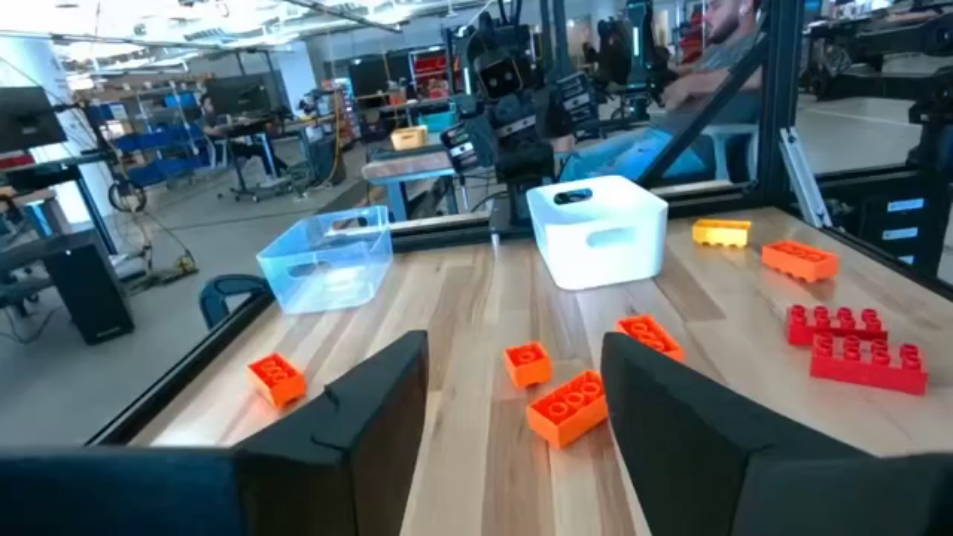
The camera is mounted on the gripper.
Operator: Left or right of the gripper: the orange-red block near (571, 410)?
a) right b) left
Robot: a
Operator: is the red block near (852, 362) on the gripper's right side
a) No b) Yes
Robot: b
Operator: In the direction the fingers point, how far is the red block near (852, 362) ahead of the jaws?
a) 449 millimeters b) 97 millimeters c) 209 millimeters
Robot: c
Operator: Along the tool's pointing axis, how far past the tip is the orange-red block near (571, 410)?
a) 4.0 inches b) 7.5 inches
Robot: b
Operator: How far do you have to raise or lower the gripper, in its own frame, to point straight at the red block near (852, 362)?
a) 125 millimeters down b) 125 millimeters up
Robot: a
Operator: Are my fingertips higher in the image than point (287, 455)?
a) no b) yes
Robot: b
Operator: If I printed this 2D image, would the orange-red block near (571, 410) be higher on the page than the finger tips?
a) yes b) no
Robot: b
